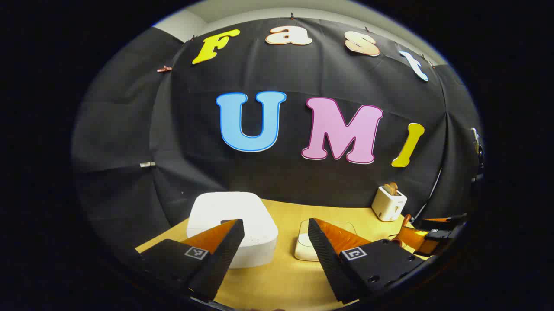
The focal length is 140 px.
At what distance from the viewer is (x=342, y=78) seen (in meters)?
0.441

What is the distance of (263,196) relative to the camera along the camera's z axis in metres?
0.774

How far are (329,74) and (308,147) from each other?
383 millimetres

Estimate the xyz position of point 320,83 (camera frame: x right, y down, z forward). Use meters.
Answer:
(0.181, -0.355, 0.472)

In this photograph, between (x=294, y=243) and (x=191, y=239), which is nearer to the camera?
(x=191, y=239)

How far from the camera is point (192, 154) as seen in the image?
0.723 metres

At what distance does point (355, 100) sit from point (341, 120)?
0.403 ft

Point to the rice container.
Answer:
[309, 244]

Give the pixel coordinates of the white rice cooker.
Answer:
[257, 226]

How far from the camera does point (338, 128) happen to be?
0.530m

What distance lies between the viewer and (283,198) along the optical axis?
757 mm

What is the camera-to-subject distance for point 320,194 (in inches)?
27.50

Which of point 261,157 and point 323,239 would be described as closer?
point 323,239

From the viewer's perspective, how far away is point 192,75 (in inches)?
20.70

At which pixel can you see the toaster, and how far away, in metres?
(388, 203), 0.501 metres

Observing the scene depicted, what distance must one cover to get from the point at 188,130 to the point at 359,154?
0.902m

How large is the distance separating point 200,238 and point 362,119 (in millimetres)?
651

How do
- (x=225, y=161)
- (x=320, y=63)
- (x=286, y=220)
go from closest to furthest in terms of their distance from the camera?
(x=320, y=63)
(x=286, y=220)
(x=225, y=161)

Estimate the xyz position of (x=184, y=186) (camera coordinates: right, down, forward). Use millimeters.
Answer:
(-602, 201, 747)

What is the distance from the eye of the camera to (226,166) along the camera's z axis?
2.348ft
